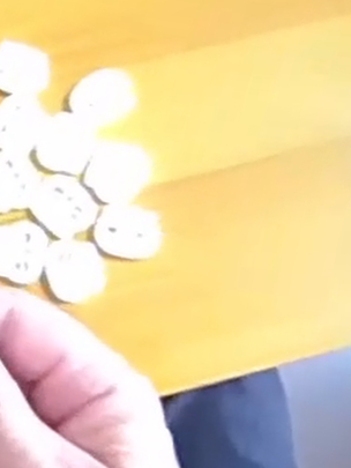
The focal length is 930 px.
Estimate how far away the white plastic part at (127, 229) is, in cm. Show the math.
Edge pixels: (93, 233), (162, 233)
True size: about 2.6 cm
Size in the image = 162 - 93 = 69 px
Depth = focal length * true size / size in the image = 930 * 2.6 / 69 = 35.0 cm
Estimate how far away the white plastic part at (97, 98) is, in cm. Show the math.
Edge pixels: (67, 98), (137, 98)
True size: about 2.7 cm
Size in the image = 137 - 67 = 70 px
Depth = focal length * true size / size in the image = 930 * 2.7 / 70 = 35.9 cm
